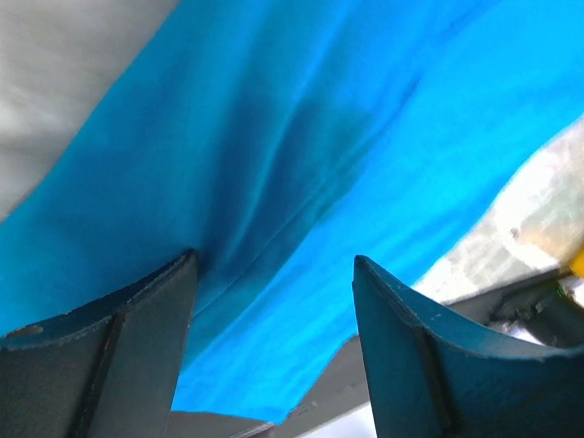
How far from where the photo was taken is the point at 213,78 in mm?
110

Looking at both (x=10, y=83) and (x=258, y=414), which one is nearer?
(x=10, y=83)

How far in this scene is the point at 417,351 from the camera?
0.075m

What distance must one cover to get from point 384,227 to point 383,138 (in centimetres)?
5.3

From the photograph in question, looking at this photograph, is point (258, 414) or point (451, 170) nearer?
point (451, 170)

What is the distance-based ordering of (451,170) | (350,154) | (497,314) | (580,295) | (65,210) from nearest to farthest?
(65,210) → (350,154) → (451,170) → (497,314) → (580,295)

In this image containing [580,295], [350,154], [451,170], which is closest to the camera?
[350,154]

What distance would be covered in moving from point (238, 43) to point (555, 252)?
17.15 inches

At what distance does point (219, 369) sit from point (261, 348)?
24 mm

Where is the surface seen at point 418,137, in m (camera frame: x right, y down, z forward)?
(0.056, -0.036, 0.172)

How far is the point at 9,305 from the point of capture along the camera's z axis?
0.121 meters

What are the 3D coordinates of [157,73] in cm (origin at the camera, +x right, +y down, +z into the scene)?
(-3.6, -3.9, 10.2)

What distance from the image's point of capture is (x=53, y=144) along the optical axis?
0.101 metres

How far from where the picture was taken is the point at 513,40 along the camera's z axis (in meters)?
0.168

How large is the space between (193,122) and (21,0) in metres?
0.048

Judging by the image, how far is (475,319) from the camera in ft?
1.311

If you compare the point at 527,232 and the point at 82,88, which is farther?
the point at 527,232

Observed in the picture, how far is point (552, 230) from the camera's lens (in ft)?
1.184

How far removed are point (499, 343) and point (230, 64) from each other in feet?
0.312

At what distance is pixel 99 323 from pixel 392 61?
0.124 meters

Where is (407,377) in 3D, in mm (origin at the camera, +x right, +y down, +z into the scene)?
(24, 33, 81)

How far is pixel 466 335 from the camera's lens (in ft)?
0.247

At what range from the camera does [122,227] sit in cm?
12.5
